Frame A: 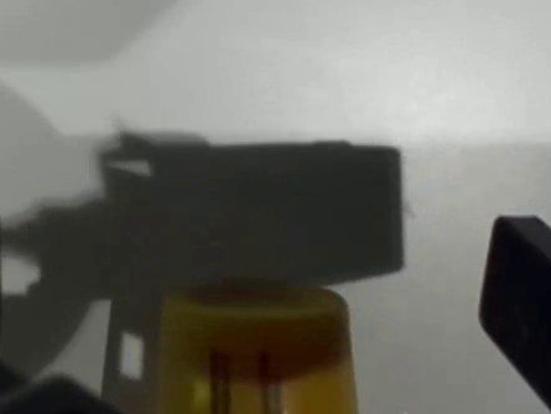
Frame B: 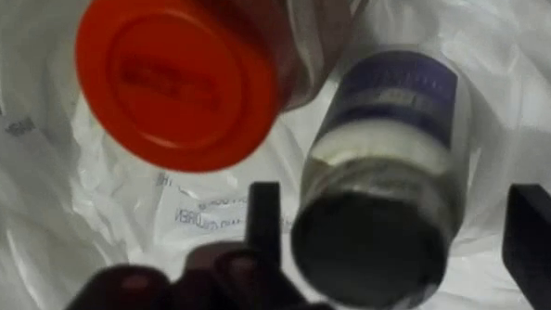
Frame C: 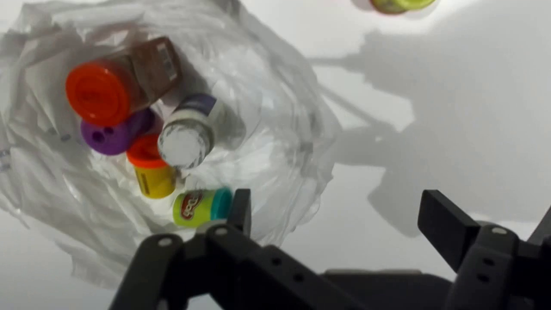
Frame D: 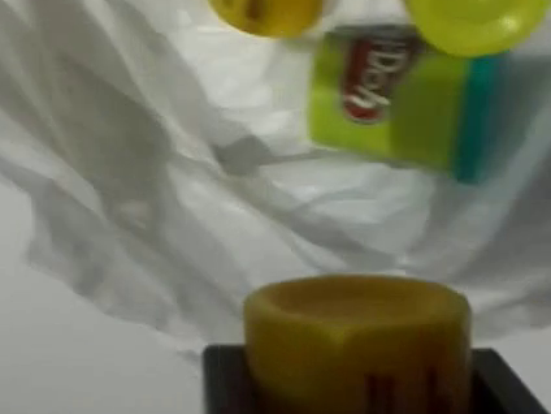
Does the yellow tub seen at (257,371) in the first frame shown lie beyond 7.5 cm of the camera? yes
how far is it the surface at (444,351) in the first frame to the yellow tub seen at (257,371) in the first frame 6.9 cm
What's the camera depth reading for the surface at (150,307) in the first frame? 21.6 cm
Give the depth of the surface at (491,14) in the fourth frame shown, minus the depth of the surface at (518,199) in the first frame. 4.2 cm
